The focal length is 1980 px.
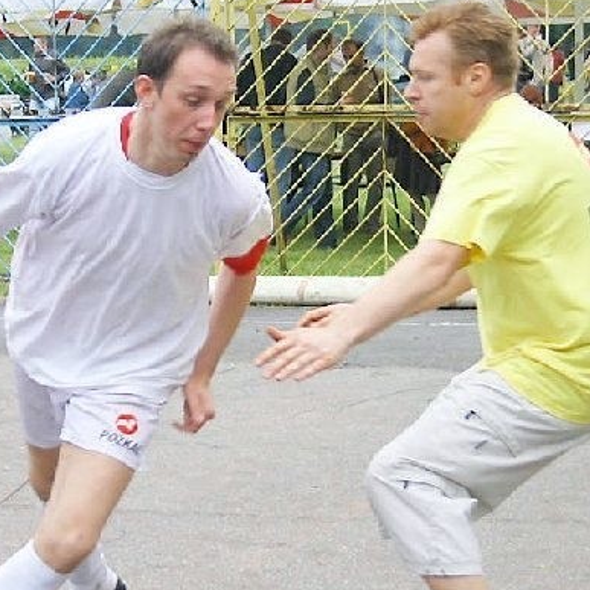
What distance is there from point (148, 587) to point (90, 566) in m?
0.89

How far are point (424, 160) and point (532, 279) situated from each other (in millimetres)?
12341

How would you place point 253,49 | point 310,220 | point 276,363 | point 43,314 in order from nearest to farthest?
point 276,363 → point 43,314 → point 253,49 → point 310,220

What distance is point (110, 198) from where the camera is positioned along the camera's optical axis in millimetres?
4868

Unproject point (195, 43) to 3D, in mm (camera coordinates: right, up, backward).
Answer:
(-239, 607, -4782)

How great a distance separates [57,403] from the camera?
505 centimetres

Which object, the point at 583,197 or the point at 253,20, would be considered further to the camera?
the point at 253,20

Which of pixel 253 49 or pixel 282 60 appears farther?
pixel 282 60

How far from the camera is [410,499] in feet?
15.0

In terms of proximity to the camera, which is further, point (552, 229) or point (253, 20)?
point (253, 20)

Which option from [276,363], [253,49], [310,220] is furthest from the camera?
[310,220]

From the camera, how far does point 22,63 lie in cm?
2336

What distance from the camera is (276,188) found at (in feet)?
51.9

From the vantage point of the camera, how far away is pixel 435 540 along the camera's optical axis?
14.9 feet

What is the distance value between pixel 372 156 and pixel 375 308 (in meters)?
13.8

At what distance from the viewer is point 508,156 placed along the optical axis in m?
4.47

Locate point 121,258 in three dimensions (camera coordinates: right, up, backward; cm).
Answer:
(-43, 9, -491)

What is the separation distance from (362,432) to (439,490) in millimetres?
4325

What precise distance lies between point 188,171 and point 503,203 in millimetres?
895

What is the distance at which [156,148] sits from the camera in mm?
4837

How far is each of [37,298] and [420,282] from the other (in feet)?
3.78

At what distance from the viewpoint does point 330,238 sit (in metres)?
17.5

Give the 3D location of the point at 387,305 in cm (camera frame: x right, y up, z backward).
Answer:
(20, -2, -429)
